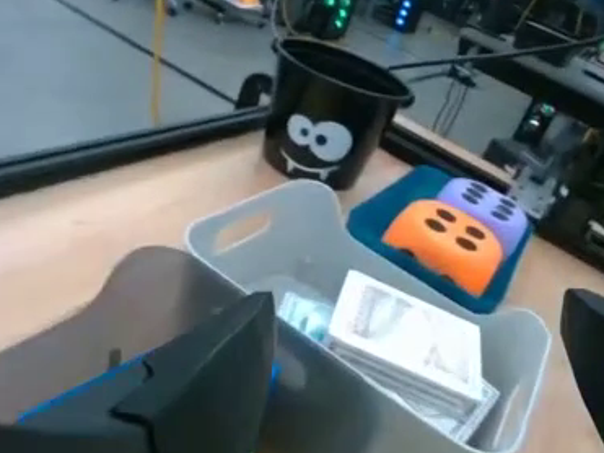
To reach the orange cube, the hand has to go right.
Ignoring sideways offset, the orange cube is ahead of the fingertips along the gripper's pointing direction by 251mm.
